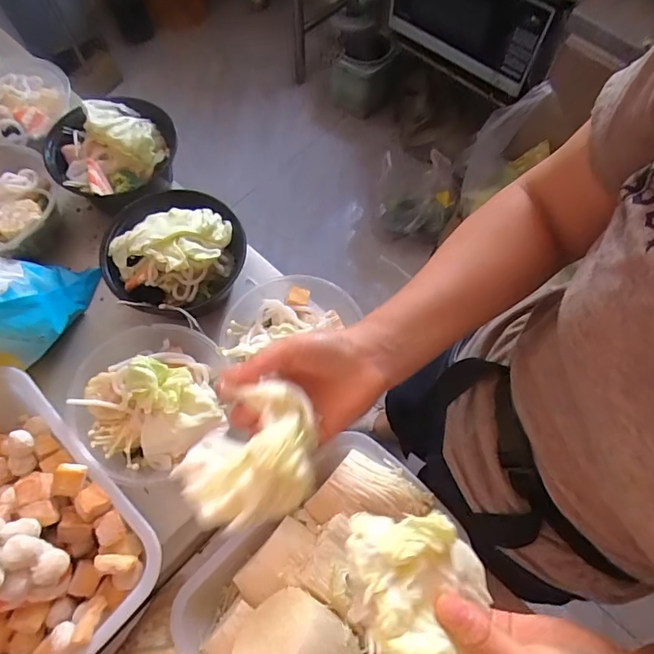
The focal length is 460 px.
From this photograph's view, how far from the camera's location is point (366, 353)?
0.362 meters

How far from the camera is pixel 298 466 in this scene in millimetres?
316

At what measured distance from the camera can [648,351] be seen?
250mm

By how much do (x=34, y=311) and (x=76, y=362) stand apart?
91mm

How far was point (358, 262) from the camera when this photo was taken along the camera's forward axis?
1.761m

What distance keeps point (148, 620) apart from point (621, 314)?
556 millimetres

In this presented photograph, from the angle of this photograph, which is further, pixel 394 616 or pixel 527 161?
pixel 527 161

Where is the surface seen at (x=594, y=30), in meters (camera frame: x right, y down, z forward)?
(0.624, -0.689, 1.085)

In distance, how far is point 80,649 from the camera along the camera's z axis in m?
0.393

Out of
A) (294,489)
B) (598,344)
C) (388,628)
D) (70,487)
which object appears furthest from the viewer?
(70,487)

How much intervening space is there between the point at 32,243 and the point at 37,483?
33.2cm

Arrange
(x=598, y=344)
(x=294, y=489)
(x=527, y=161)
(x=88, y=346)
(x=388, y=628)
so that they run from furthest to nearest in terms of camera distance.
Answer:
(x=527, y=161) > (x=88, y=346) > (x=294, y=489) > (x=598, y=344) > (x=388, y=628)

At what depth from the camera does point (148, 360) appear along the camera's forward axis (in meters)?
0.483

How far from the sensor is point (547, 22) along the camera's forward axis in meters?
1.151

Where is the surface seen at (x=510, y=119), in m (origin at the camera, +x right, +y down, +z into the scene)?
(0.441, -0.499, 1.121)

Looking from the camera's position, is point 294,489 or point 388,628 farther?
point 294,489

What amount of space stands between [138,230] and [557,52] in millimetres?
1126

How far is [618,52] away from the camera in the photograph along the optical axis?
1114mm

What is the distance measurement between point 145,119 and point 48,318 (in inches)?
12.32

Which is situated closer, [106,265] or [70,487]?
[70,487]

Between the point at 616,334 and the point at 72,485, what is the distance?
45.4 cm

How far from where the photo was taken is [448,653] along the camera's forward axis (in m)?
0.248

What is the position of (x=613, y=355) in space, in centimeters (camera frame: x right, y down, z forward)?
(16.5, 1.6, 26.8)
